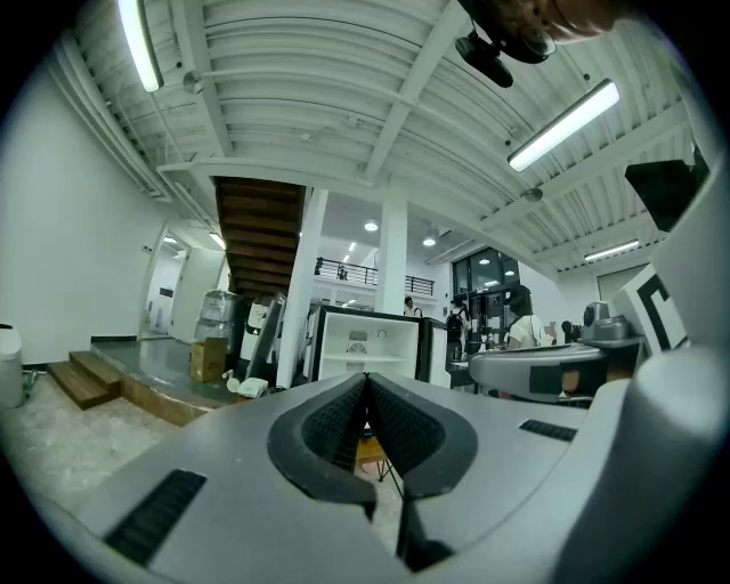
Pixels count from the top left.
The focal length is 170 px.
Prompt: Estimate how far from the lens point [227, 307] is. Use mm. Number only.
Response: 2558

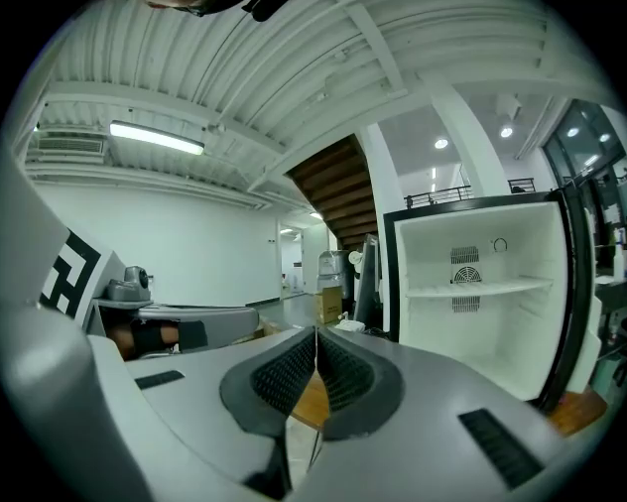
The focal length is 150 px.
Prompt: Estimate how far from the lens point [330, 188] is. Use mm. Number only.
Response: 3466

